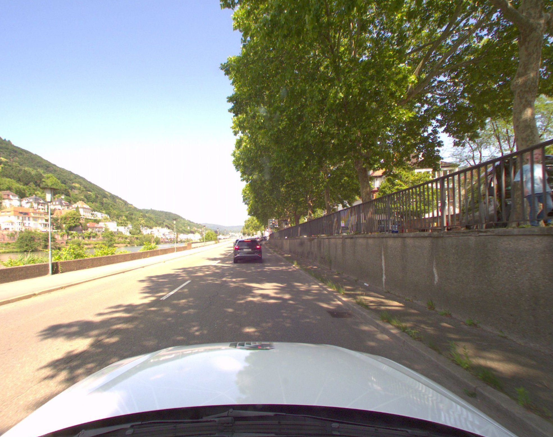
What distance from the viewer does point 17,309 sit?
5.93m

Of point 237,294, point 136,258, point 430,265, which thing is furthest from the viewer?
point 136,258

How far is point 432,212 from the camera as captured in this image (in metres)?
5.73

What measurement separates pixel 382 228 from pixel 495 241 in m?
3.66

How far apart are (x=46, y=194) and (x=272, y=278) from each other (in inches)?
450

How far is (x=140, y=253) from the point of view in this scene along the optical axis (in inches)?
887

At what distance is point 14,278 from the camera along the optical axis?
32.7 ft

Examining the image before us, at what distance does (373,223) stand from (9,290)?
11870mm

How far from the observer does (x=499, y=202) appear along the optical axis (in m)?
4.23

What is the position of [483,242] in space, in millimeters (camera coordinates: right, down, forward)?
(2962, 355, 4279)

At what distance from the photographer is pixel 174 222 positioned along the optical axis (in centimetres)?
3309

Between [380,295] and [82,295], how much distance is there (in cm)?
832

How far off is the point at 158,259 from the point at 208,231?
51678mm

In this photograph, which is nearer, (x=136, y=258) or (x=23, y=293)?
(x=23, y=293)

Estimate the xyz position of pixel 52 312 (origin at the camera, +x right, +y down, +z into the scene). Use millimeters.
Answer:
(-5110, 2090, 5530)

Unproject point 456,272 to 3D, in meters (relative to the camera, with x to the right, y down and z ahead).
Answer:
(2.91, 0.88, 4.76)

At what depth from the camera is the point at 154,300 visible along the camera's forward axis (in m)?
6.49

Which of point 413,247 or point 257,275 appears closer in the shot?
point 413,247

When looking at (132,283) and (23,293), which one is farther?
(132,283)

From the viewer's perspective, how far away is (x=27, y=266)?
10644mm

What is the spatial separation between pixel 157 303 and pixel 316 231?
10740mm

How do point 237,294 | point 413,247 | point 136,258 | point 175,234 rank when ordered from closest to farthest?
1. point 413,247
2. point 237,294
3. point 136,258
4. point 175,234

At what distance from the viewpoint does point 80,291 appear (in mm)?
8214
